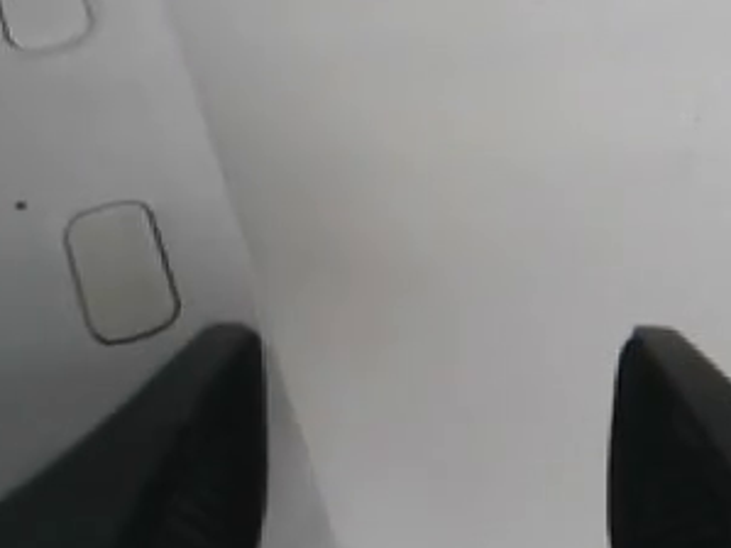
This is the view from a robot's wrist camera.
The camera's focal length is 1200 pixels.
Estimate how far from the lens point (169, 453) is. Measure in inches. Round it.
4
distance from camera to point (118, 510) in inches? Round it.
3
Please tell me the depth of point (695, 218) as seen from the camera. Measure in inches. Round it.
8
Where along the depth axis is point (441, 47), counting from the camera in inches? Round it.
8
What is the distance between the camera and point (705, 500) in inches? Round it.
4
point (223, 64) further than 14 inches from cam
no
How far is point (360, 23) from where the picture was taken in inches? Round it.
8
